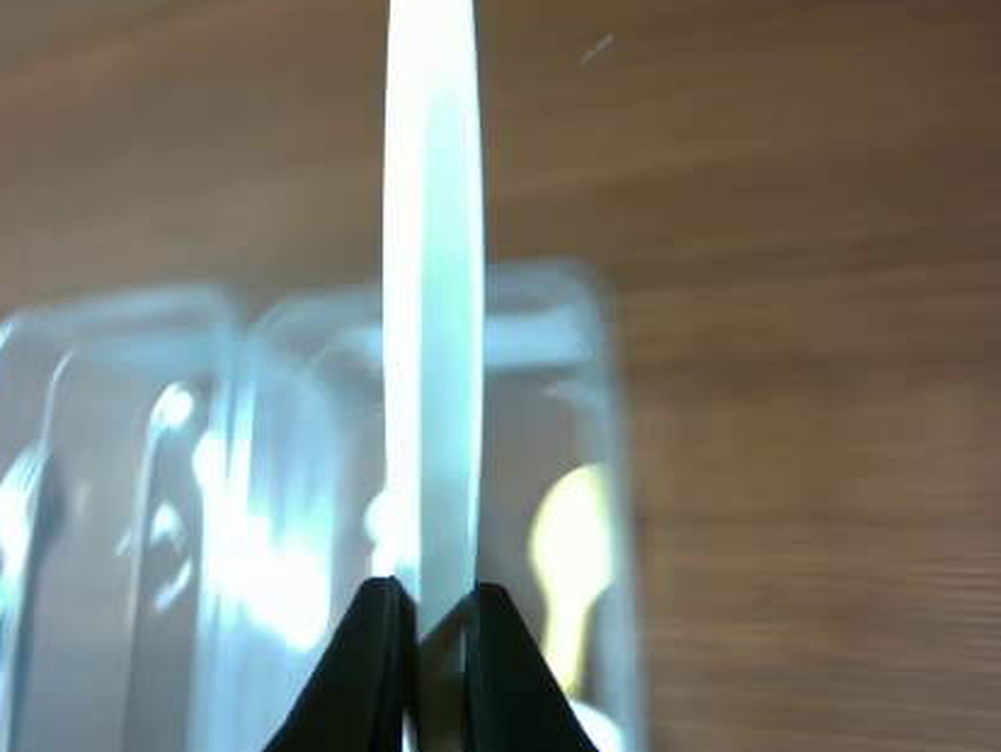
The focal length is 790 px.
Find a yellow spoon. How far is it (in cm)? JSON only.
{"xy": [573, 530], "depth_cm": 32.7}
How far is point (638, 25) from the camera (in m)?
0.38
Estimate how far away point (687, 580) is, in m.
0.31
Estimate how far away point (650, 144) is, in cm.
36.2
